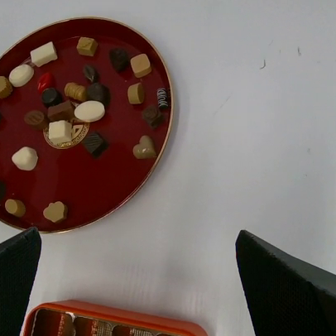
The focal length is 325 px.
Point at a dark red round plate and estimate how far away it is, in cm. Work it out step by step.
Pixel: (92, 186)
Opposite edges: (3, 222), (132, 29)
Size in the image = √((132 − 3)² + (222 − 29)²) = 232 px
Real size ≈ 30.1 cm
Distance = focal length × real size / size in the image = 325 × 30.1 / 232 = 42.2 cm
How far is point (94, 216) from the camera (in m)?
0.396
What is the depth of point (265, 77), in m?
0.384
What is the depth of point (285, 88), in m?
0.374
